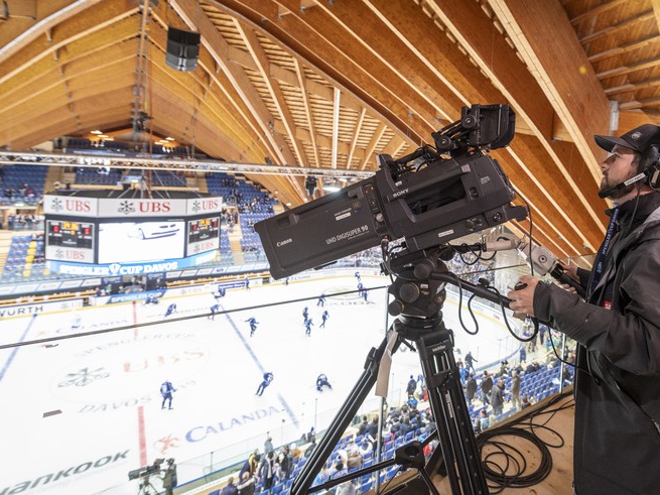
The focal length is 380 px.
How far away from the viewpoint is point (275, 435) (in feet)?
6.61

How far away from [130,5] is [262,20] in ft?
14.1

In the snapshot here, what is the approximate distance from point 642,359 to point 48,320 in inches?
531

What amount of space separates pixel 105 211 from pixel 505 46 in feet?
25.8

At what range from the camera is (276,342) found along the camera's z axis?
949cm

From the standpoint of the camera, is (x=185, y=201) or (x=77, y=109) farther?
(x=77, y=109)

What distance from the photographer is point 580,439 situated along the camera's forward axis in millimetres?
1346

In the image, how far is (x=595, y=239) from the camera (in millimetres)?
6948

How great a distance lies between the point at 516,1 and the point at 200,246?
8.68 meters

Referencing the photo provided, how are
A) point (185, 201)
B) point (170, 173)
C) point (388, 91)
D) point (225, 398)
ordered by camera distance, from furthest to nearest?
point (170, 173), point (185, 201), point (225, 398), point (388, 91)

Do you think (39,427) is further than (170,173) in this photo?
No

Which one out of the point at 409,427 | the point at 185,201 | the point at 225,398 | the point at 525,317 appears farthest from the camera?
the point at 185,201

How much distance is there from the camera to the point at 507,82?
4.11 m

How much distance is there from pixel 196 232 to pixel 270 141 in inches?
156

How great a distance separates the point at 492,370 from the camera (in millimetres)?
2584

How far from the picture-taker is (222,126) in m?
17.3

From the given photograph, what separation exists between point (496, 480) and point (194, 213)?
345 inches

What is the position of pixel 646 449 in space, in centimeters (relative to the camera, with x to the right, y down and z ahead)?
(102, 65, 114)

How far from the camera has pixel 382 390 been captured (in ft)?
4.80

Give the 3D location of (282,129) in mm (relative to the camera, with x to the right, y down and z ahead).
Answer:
(-1547, -4026, 13381)

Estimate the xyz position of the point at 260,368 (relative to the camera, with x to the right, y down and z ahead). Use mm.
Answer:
(-1471, 2642, 8615)

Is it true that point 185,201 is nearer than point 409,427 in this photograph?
No

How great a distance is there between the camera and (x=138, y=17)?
10089 millimetres
